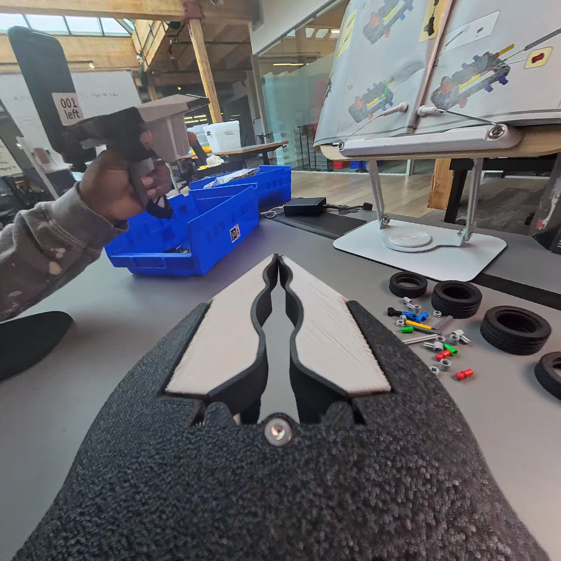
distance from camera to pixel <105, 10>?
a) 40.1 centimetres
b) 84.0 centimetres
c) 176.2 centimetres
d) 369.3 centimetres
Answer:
d
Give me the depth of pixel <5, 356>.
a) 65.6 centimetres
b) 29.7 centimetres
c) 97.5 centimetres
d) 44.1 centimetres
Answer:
b
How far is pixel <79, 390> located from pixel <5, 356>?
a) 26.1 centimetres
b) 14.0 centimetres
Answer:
b
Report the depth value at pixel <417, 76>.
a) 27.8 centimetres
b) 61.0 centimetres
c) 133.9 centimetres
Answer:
a
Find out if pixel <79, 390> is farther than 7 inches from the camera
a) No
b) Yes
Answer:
b
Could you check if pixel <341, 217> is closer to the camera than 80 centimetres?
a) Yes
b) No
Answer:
a
